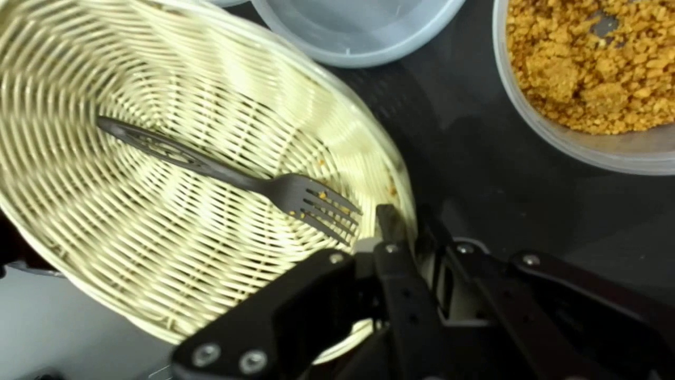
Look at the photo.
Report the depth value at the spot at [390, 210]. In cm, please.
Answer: 15.8 centimeters
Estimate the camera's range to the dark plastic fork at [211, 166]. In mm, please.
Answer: 221 millimeters
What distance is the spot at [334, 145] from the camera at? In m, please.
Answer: 0.199 meters
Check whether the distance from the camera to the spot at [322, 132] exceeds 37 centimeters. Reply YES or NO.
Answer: NO
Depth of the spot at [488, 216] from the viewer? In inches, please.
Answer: 8.4 inches
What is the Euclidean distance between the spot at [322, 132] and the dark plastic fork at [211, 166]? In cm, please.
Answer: 7.1 centimeters
